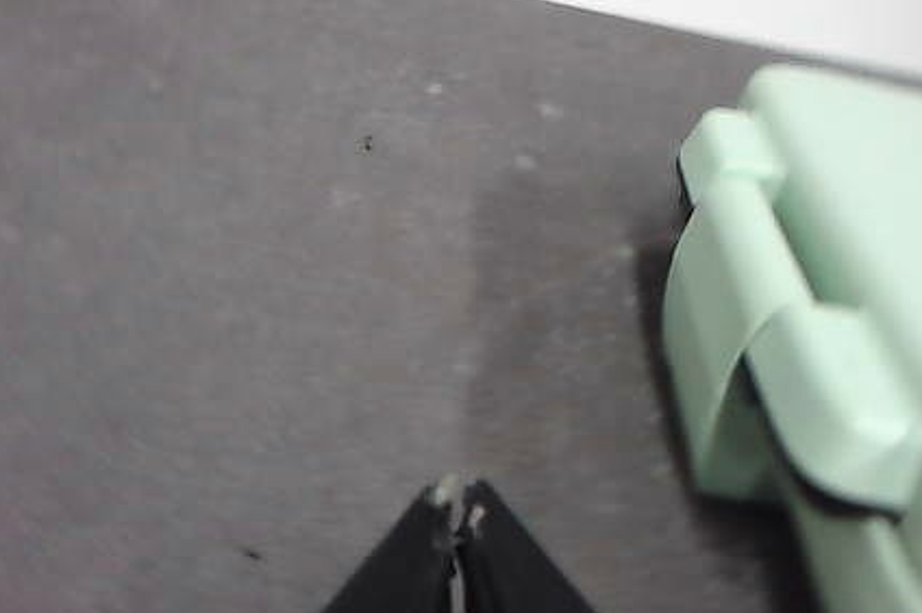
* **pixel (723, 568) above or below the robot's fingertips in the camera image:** below
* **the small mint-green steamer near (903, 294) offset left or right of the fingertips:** 115 millimeters right
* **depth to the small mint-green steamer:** 256 millimeters
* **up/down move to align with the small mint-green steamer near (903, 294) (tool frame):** 22 millimeters down
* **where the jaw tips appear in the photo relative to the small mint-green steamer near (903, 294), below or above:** below
